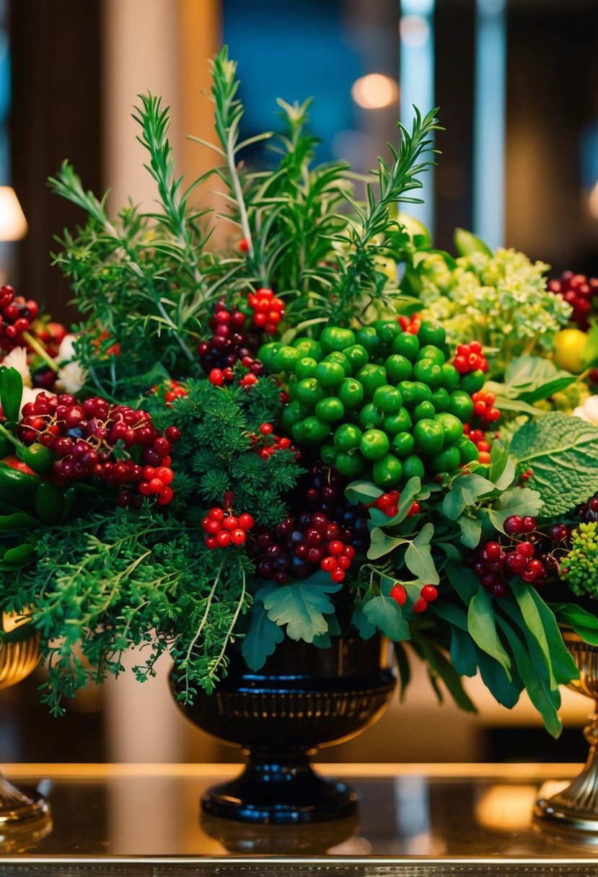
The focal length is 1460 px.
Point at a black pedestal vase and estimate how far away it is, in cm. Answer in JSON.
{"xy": [292, 726], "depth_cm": 115.1}
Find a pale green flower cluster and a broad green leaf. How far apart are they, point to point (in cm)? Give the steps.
Pale green flower cluster: at (493, 301), depth ≈ 125.1 cm
Broad green leaf: at (534, 680), depth ≈ 108.0 cm
Difference across the image ≈ 29.7 cm
Depth difference = 125.1 - 108.0 = 17.1 cm
Distance = √(difference across the image² + depth difference²) = √(29.7² + 17.1²) = 34.3 cm
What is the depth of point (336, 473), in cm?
111.2
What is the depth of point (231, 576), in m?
1.088
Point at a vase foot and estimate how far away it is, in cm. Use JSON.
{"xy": [280, 794], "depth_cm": 118.7}
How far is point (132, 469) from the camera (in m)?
1.057
